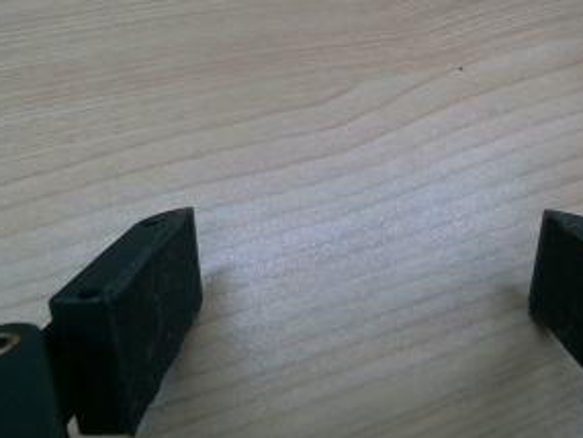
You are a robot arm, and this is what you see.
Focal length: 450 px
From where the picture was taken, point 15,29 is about 15.2 cm away.
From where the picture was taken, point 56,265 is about 11.2 cm away.
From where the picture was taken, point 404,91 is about 13.1 cm away.
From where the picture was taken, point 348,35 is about 14.4 cm away.
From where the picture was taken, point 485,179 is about 11.6 cm away.
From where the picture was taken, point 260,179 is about 12.0 cm away.
